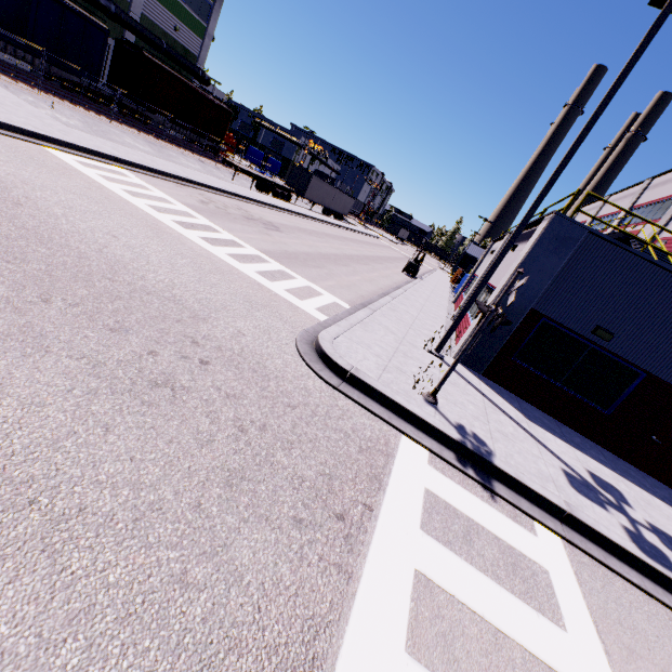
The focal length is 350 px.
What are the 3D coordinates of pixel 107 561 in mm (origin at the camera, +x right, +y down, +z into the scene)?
(-1610, 1586, 2446)

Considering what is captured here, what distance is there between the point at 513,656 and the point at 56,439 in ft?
15.3

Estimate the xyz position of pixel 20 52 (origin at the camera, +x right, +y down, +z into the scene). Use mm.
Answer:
(-18526, -16623, 20291)

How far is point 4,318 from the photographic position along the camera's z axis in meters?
3.94

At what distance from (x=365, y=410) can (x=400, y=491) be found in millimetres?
1657

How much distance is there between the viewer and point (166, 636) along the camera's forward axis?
225cm

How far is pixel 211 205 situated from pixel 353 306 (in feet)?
28.9

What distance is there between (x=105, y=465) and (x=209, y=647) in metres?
1.66

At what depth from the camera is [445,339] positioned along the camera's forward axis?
1017 centimetres

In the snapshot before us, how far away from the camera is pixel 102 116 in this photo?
22276mm

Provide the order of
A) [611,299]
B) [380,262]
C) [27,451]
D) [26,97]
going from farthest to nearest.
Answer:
[380,262], [26,97], [611,299], [27,451]

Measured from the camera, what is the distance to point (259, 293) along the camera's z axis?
8.55 metres

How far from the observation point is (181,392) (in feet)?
14.0

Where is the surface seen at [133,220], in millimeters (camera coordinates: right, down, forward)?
(-5179, -2964, 8861)

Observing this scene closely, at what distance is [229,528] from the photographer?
10.1ft

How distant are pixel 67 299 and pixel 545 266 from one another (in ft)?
35.6

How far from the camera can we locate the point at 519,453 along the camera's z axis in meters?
6.88

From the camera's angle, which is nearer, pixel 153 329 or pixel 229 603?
pixel 229 603

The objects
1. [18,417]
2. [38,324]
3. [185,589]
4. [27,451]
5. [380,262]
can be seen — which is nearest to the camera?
[185,589]

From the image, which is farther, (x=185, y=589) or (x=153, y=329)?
(x=153, y=329)

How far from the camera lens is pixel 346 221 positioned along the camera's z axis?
58931mm

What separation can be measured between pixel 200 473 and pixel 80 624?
138 centimetres
